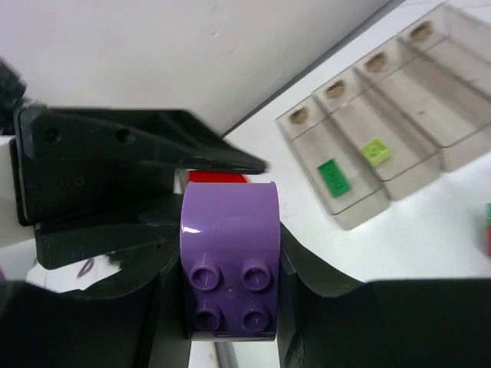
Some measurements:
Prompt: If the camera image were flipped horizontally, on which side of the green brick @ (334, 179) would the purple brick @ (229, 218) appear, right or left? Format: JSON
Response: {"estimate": "right"}

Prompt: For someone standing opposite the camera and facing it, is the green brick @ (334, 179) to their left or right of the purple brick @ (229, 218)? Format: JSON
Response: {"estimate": "left"}

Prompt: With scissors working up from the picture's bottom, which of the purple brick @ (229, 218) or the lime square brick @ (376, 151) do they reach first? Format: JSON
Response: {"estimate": "the purple brick"}

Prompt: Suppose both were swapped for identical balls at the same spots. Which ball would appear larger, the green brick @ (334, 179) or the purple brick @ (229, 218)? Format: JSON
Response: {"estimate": "the purple brick"}

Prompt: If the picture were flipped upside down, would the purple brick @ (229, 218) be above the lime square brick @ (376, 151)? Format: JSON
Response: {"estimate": "yes"}

